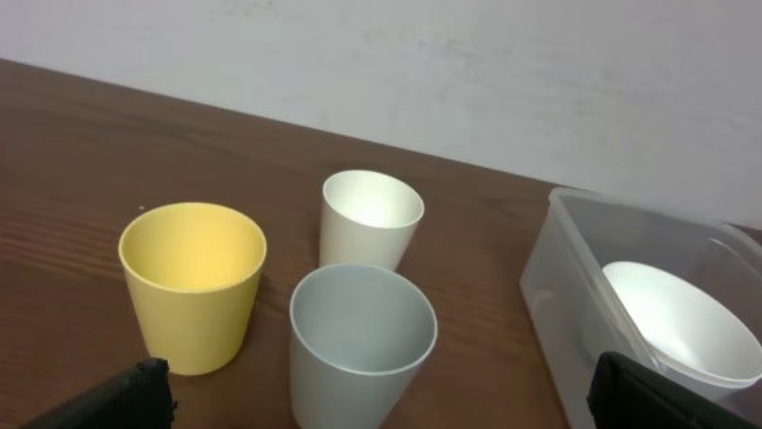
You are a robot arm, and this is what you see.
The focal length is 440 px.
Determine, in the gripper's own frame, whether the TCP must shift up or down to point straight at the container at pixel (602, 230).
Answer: Down.
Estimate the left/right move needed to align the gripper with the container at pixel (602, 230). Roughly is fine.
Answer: Right 20 cm.
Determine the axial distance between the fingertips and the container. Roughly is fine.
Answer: 27 cm.
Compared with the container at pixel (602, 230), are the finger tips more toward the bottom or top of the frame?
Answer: Bottom.
